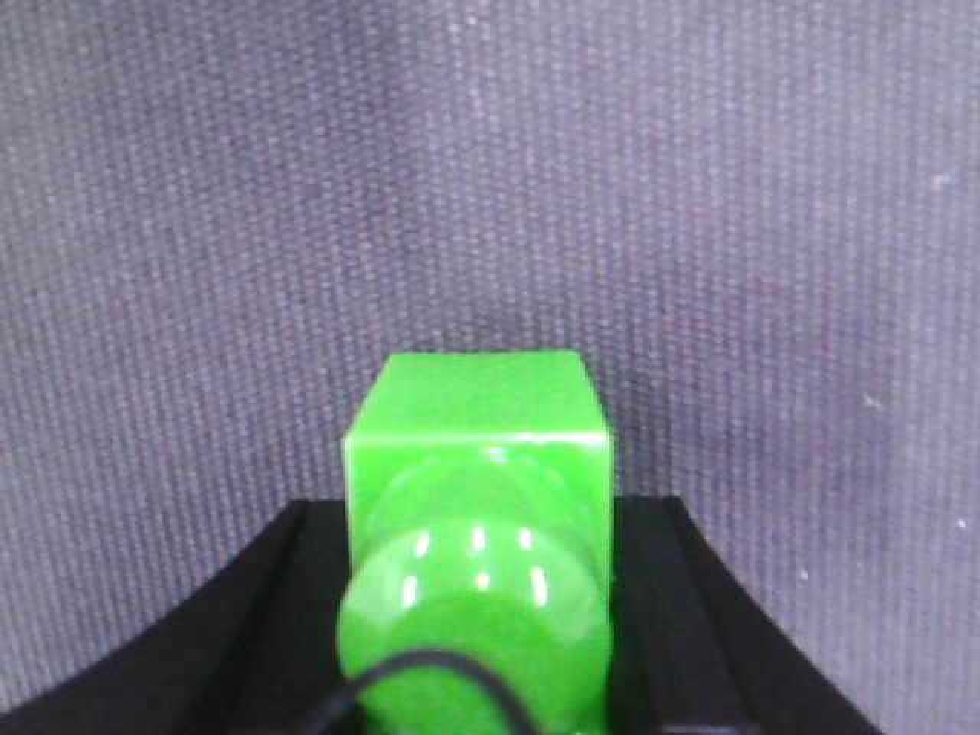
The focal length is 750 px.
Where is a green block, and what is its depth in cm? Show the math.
Position in the image: (478, 455)
Endpoints: (349, 540), (609, 543)
Size in pixels = sqrt((609 - 349)^2 + (543 - 540)^2) = 260 px
Actual size: about 3.0 cm
Depth = focal length * actual size / size in pixels = 750 * 3.0 / 260 = 8.7 cm
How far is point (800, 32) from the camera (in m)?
0.112
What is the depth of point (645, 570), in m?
0.087
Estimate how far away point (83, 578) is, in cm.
14.9
